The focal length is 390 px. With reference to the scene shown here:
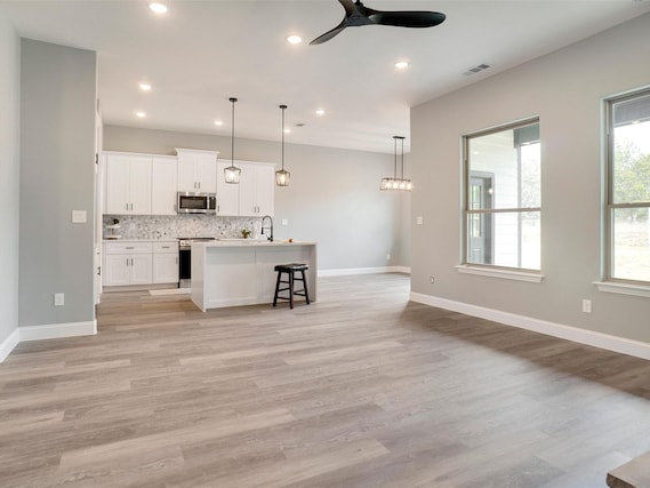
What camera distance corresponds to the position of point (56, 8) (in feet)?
11.0

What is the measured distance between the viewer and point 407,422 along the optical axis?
2.30 m

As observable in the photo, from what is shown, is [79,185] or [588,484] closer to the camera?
[588,484]

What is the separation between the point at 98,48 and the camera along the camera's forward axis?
4.11 metres

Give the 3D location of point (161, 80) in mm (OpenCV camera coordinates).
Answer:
(-2111, -2110, 5049)

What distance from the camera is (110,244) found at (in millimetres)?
6716

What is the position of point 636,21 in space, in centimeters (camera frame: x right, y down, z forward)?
(277, -198, 351)

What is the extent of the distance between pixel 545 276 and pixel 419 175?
2.42 meters

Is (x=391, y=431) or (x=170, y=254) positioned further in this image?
(x=170, y=254)

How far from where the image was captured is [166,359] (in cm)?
335

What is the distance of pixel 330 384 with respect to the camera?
285 centimetres

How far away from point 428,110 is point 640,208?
3.08m

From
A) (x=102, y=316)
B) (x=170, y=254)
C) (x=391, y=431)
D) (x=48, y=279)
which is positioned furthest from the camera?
(x=170, y=254)

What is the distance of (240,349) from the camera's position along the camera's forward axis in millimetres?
3656

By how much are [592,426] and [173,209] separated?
6.95 meters

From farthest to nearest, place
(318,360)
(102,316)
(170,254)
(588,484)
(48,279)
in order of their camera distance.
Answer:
(170,254) → (102,316) → (48,279) → (318,360) → (588,484)

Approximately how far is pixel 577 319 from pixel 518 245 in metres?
1.09

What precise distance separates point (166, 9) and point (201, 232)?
16.6 ft

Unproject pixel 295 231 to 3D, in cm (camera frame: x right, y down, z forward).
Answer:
(-68, -28, 891)

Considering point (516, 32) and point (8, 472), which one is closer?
point (8, 472)

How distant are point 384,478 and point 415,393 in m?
0.98

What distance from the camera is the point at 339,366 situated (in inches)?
127

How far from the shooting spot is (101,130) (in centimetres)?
647
